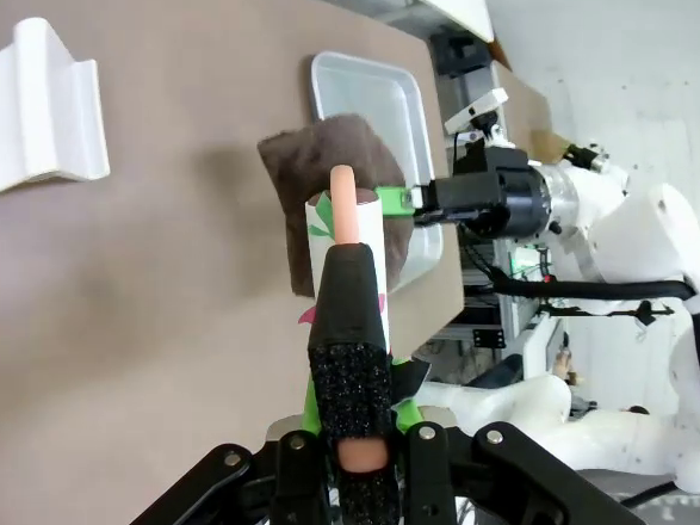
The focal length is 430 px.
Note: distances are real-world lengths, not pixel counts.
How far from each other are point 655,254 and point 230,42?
1.669 feet

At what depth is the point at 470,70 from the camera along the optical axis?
136.89 inches

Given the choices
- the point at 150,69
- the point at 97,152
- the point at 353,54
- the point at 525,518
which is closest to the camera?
the point at 525,518

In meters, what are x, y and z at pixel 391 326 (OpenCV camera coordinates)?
(0.069, 0.105, 0.700)

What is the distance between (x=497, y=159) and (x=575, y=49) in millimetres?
3700

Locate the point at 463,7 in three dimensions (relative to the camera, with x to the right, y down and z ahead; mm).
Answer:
(333, -770, 1113)

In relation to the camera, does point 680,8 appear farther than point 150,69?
Yes

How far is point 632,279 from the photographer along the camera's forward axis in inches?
14.59

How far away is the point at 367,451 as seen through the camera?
0.105m

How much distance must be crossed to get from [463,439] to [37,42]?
319mm

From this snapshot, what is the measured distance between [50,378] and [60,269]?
9.1 centimetres

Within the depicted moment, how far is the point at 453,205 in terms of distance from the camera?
13.62 inches

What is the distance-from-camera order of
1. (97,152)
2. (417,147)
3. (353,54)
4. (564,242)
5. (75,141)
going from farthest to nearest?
(417,147), (353,54), (564,242), (97,152), (75,141)

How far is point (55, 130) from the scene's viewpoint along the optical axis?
0.767ft

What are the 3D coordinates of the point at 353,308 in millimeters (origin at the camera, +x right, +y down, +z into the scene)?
(1, 12, 115)

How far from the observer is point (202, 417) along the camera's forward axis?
40.8 cm

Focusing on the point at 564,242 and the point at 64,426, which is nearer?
the point at 64,426

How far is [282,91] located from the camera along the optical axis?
1.702 feet

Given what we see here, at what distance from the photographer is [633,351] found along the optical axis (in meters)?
3.141

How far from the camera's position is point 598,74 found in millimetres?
3034

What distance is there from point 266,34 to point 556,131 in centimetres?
354.3

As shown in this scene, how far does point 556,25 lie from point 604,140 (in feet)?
3.652

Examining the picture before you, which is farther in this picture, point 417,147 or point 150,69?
point 417,147
